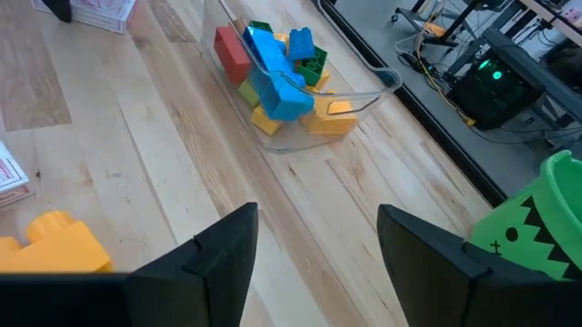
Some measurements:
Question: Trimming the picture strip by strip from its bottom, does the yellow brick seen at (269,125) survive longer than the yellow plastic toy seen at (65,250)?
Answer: Yes

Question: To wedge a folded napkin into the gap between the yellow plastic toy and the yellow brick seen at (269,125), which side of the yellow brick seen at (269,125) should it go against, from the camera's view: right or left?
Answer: Left

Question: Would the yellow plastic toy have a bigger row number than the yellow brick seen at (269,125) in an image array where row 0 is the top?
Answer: Yes

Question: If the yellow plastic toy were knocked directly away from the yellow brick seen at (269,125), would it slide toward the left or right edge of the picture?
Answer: Left

